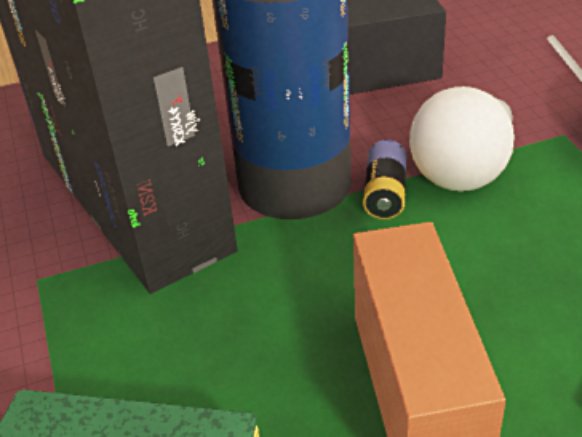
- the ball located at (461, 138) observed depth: 0.49 metres
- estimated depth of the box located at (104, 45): 0.39 metres
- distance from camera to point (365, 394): 0.42 metres
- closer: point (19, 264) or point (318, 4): point (318, 4)
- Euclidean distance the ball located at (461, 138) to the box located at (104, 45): 0.22 metres
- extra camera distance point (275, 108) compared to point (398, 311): 0.10 metres
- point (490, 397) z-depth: 0.34 metres
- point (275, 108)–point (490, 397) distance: 0.21 metres
